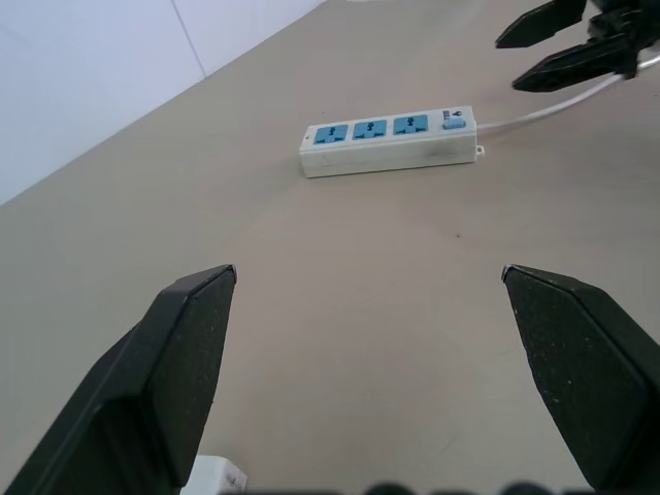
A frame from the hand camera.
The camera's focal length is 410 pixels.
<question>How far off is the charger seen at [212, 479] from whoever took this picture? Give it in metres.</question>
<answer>0.20 metres, roughly.</answer>
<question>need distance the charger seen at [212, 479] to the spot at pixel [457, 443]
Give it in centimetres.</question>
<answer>approx 13 centimetres</answer>
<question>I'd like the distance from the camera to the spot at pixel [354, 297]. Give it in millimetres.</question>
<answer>Its depth is about 310 millimetres.</answer>
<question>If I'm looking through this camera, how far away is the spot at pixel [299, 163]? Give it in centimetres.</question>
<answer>Roughly 46 centimetres.</answer>
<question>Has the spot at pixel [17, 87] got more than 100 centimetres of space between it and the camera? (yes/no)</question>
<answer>no</answer>
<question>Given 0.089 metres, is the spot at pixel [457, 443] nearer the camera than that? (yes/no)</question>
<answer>no</answer>
